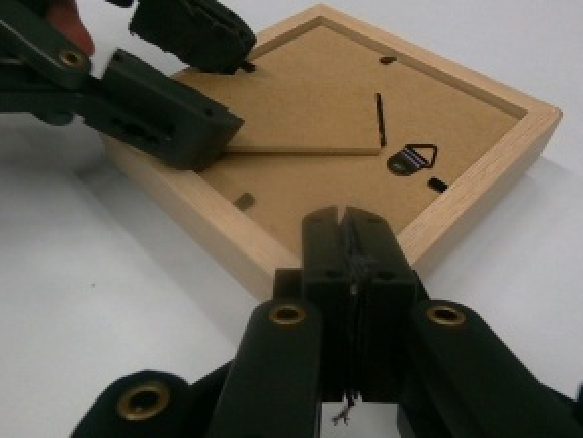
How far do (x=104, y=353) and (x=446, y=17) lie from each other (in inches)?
10.04

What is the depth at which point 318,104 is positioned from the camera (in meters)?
0.159

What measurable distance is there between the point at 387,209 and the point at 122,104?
7.8 centimetres

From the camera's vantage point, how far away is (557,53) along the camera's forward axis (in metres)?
0.235

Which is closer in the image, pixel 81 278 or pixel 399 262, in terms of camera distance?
pixel 399 262

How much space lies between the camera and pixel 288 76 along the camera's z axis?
0.178 m

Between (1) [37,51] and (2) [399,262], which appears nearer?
(2) [399,262]

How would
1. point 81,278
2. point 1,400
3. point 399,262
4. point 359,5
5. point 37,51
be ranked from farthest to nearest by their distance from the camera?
point 359,5
point 81,278
point 1,400
point 37,51
point 399,262

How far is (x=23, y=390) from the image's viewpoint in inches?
4.95

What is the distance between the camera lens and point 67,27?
0.503 ft

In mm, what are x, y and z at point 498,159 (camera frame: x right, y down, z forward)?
(65, -19, 138)

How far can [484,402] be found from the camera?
53 mm

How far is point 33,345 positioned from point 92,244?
3.9 centimetres

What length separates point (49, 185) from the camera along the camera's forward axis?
17.9 centimetres

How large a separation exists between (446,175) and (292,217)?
0.180 ft

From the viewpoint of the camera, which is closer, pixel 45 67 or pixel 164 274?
pixel 45 67

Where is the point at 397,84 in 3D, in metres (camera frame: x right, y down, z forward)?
(0.042, -0.052, 0.172)

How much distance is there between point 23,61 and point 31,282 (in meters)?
0.076

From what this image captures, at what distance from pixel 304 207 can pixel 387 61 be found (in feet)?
0.288

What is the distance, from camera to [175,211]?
0.145 metres

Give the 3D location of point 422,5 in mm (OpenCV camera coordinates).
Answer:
(81, -133, 273)

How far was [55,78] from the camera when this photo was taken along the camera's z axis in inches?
4.21

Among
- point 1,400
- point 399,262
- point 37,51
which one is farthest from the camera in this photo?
point 1,400
